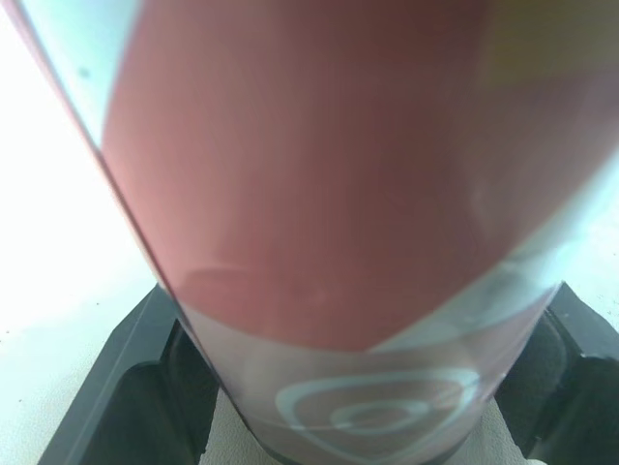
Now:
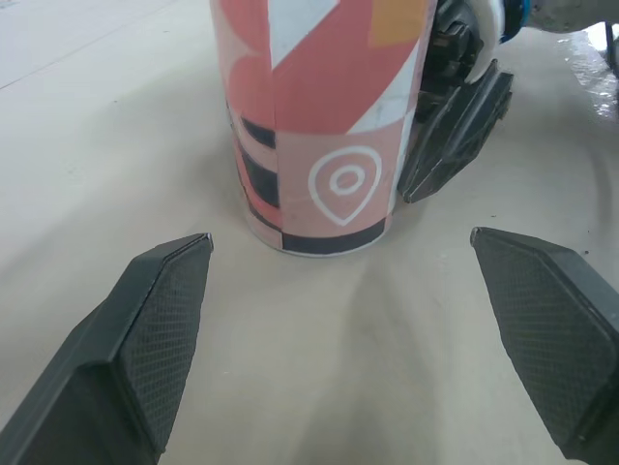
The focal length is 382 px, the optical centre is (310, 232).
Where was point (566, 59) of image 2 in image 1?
out of view
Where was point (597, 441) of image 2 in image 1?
on the gripper
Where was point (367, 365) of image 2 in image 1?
out of view
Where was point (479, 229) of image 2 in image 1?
moved
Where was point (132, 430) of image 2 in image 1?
on the gripper
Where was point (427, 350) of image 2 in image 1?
out of view
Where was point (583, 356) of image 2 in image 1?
on the gripper
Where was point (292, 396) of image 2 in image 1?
out of view
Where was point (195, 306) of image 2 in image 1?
on the gripper
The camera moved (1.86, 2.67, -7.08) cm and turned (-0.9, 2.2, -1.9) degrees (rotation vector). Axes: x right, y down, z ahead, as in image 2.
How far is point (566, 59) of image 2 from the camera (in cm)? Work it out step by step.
Same point in image 1: out of view, so can't triangulate
Depth by eye ≈ 25.4 cm
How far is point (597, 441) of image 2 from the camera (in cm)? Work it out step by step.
Same point in image 1: it moves with the camera, so can't triangulate
Depth by eye ≈ 6.0 cm
